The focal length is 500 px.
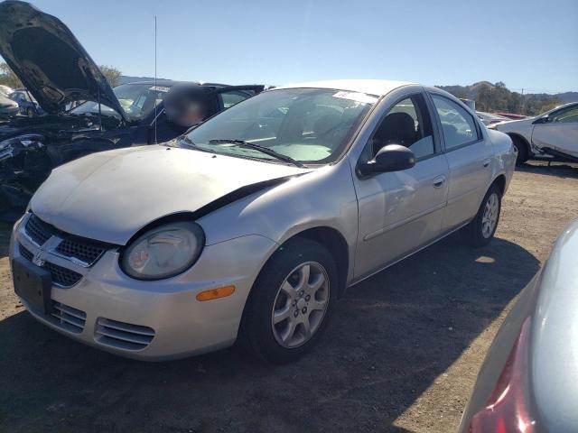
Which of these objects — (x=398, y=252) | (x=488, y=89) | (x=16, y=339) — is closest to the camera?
(x=16, y=339)

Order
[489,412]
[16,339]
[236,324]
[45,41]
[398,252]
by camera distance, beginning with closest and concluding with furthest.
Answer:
[489,412] < [236,324] < [16,339] < [398,252] < [45,41]

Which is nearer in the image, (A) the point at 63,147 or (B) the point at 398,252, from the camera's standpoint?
(B) the point at 398,252

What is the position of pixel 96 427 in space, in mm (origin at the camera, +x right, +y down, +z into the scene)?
(-862, 943, 2248)

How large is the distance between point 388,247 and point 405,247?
26cm

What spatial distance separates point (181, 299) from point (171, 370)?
664 millimetres

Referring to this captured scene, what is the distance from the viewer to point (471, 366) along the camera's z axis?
2.94m

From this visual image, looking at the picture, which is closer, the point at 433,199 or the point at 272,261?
the point at 272,261

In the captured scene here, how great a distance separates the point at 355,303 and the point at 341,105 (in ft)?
4.73

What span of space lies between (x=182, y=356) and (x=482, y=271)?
311 cm

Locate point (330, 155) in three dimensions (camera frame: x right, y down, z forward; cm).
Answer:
(26, -38, 314)

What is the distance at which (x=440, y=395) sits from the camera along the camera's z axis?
2.65 meters

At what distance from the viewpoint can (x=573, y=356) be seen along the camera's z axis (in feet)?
3.63

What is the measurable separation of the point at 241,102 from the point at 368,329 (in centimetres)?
213

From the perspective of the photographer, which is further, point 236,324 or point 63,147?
point 63,147

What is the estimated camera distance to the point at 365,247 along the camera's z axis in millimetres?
3229

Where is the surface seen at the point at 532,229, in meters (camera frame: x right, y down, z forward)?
(2.96, 0.16, 6.12)

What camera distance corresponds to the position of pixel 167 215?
2.43 metres

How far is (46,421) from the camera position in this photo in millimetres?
2271

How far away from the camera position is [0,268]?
4.06 metres

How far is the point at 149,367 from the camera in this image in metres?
2.75

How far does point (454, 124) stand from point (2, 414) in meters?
3.88

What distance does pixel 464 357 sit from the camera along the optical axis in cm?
304
